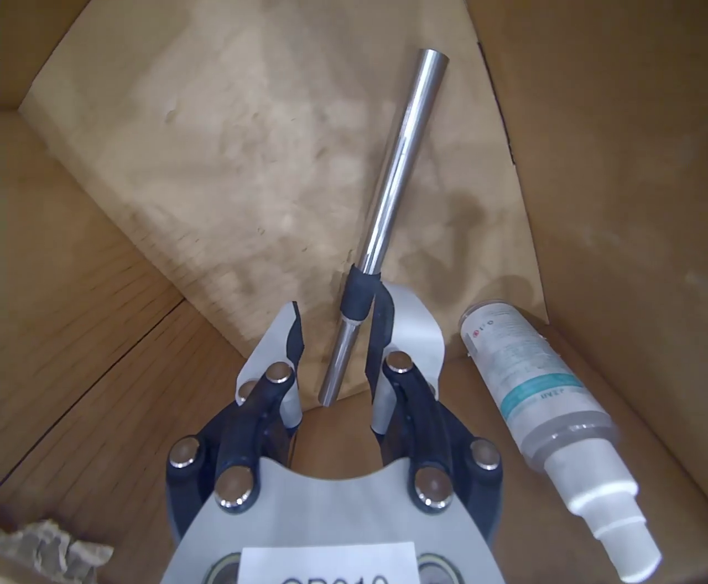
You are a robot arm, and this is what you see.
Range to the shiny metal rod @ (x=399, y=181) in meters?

0.144 m.

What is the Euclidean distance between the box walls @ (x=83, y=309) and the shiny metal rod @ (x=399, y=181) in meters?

0.179 m.

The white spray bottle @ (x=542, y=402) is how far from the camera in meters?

0.118 m.

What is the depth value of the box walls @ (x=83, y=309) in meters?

0.132 m.

